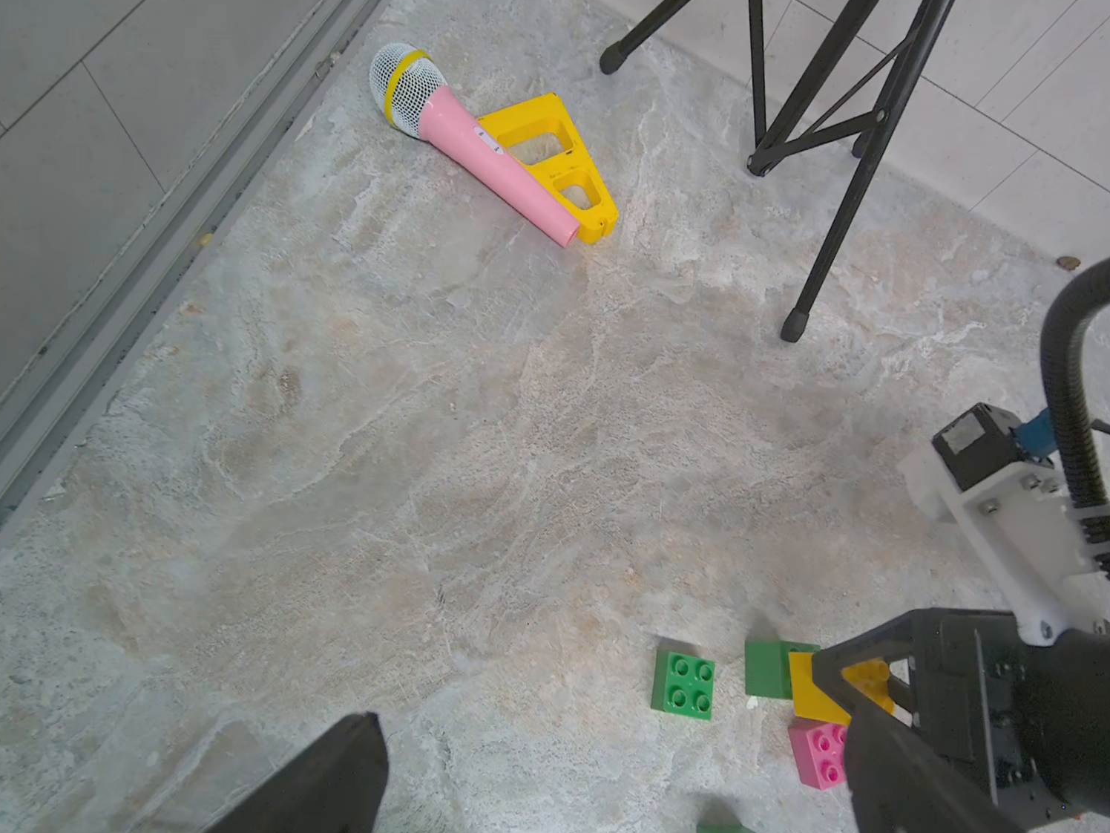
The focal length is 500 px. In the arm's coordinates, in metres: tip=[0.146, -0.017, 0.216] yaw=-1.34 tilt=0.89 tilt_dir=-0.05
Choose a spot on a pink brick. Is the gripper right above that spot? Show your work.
Pink brick: at (816, 739)
Going straight down, the gripper lands at: (493, 683)
Gap right in the picture ≈ 0.197 m
Gap up in the picture ≈ -0.033 m
Picture right, in the arm's axes = (cos(yaw), sin(yaw)) = (cos(-1.34), sin(-1.34)) = (0.229, -0.973)
Picture up, in the arm's axes = (-sin(yaw), cos(yaw)) = (0.973, 0.229)
Move = gap right * picture right + gap up * picture up = 0.197 * (0.229, -0.973) + (-0.033) * (0.973, 0.229) = (0.013, -0.199) m
New position = tip + move = (0.146, -0.017) + (0.013, -0.199) = (0.159, -0.216) m
Distance to move = sqrt(0.013^2 + (-0.199)^2) = 0.199 m
Lined up (within 0.02 m)? 0.199 >= 0.02, so no
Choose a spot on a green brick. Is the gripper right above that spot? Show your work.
Green brick: at (682, 693)
Going straight down, the gripper lands at: (493, 683)
Gap right in the picture ≈ 0.108 m
Gap up in the picture ≈ -0.006 m
Picture right, in the arm's axes = (cos(yaw), sin(yaw)) = (cos(-1.34), sin(-1.34)) = (0.229, -0.973)
Picture up, in the arm's axes = (-sin(yaw), cos(yaw)) = (0.973, 0.229)
Move = gap right * picture right + gap up * picture up = 0.108 * (0.229, -0.973) + (-0.006) * (0.973, 0.229) = (0.019, -0.106) m
New position = tip + move = (0.146, -0.017) + (0.019, -0.106) = (0.165, -0.123) m
Distance to move = sqrt(0.019^2 + (-0.106)^2) = 0.108 m
Lined up (within 0.02 m)? 0.108 >= 0.02, so no
